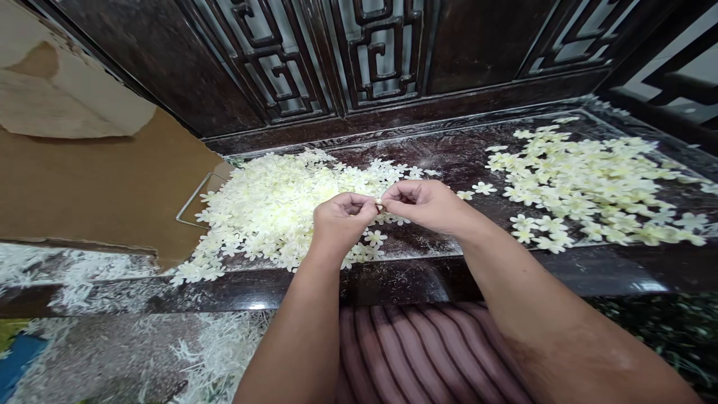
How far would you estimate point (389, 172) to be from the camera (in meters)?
0.36

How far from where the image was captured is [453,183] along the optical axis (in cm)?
33.6

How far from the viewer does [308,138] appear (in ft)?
1.59

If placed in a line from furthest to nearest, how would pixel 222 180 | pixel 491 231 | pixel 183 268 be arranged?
pixel 222 180 > pixel 183 268 > pixel 491 231

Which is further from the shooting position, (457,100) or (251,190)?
(457,100)

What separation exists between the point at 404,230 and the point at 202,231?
39.5 cm

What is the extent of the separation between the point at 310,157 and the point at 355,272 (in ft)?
1.15

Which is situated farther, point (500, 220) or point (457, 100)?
point (457, 100)

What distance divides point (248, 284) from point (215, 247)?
0.12 metres

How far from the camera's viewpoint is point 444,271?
24.8 centimetres

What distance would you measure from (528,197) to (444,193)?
8.42 inches

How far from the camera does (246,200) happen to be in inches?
13.61

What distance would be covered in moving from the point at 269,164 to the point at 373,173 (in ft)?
0.75

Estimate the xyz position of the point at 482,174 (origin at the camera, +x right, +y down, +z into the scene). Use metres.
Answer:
(0.246, -0.072, 0.336)

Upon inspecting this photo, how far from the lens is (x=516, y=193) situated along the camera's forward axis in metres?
0.29

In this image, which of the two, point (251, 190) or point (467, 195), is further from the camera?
point (251, 190)

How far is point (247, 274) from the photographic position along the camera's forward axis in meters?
0.30

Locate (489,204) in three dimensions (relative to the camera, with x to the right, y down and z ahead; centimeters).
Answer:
(23.1, 0.5, 29.9)

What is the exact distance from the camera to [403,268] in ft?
0.85

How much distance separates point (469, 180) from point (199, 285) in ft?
1.79

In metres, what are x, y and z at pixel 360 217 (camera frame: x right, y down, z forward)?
(0.008, 0.022, 0.192)

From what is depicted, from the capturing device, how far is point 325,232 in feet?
0.62

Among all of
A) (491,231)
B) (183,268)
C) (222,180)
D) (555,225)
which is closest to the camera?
(491,231)
